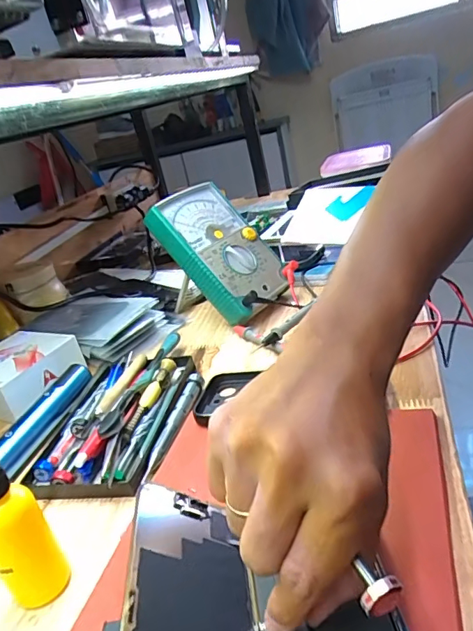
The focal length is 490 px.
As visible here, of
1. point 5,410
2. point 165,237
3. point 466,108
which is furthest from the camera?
point 165,237

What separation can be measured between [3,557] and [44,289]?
0.467 metres

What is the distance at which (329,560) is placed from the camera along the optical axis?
18.8 centimetres

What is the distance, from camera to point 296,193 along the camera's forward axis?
0.847m

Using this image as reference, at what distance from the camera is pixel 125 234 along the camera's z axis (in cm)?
109.3

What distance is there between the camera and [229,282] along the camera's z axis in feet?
1.786

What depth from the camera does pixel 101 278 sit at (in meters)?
0.793

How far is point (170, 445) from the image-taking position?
15.23 inches

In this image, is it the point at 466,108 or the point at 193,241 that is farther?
the point at 193,241

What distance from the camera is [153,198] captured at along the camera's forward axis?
1111 millimetres

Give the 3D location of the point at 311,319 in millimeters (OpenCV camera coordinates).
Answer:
(40, 2, 260)

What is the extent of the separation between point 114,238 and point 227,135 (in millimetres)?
1472

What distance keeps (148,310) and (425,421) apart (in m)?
0.337

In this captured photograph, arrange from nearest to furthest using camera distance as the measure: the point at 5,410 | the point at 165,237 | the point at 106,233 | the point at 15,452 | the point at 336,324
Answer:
the point at 336,324 → the point at 15,452 → the point at 5,410 → the point at 165,237 → the point at 106,233

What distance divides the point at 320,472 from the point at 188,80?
677mm

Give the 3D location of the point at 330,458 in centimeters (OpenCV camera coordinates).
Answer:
(3.6, 5.5, 18.6)

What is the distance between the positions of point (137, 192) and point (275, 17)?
5.626 ft

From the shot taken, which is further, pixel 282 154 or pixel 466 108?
pixel 282 154

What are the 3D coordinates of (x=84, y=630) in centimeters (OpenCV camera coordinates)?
(-8.1, 16.7, 25.8)

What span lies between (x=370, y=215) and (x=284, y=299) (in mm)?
307

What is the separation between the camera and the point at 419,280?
0.966 feet

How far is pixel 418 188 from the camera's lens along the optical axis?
1.059 ft

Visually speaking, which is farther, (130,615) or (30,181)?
(30,181)
